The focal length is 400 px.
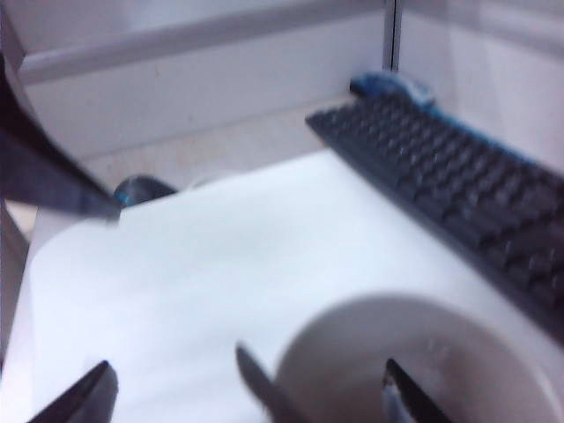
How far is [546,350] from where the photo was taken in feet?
0.832

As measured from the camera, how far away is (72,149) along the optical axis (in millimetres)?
604

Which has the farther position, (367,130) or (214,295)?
(367,130)

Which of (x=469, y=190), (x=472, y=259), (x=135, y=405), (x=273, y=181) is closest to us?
(x=135, y=405)

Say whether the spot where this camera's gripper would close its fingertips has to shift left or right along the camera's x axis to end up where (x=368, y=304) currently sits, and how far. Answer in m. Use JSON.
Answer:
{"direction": "right", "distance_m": 0.069}

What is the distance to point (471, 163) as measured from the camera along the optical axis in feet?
1.268

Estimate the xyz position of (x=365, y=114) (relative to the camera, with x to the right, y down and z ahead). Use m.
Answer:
(0.098, -0.120, 0.502)

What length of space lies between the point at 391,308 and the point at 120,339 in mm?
198

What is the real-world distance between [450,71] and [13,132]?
59.7cm

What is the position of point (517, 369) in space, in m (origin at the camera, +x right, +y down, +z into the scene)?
(0.141, 0.098, 0.246)

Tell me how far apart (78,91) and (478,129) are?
0.569 meters

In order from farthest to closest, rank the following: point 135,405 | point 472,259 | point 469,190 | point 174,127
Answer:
1. point 174,127
2. point 469,190
3. point 472,259
4. point 135,405

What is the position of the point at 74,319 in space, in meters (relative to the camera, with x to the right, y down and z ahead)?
(-0.164, 0.084, 0.311)

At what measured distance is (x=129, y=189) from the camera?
49.1 cm

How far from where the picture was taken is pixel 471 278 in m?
0.306

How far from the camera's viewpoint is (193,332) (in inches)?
11.44

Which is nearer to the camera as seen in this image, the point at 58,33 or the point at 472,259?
the point at 472,259

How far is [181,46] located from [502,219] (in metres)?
0.487

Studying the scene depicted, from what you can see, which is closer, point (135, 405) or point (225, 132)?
point (135, 405)

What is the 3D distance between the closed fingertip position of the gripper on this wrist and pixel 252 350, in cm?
18.9

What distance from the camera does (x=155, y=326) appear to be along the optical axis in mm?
298

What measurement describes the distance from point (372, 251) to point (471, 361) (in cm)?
11.4

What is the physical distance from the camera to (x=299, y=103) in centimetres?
70.5

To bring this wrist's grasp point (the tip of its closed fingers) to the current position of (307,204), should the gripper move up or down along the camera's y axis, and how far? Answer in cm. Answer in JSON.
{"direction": "up", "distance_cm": 4.3}

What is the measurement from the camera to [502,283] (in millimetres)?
277

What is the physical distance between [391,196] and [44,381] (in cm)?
30.9

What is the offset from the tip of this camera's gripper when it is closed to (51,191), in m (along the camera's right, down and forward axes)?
(-0.081, -0.044, 0.057)
